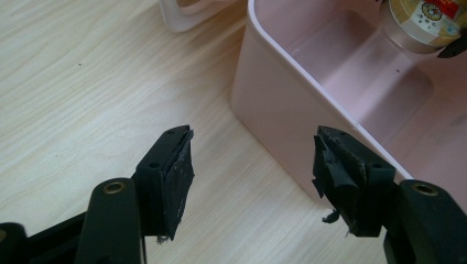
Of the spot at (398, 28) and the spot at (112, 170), the spot at (112, 170) is lower.
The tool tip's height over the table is 11 cm.
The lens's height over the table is 22 cm.
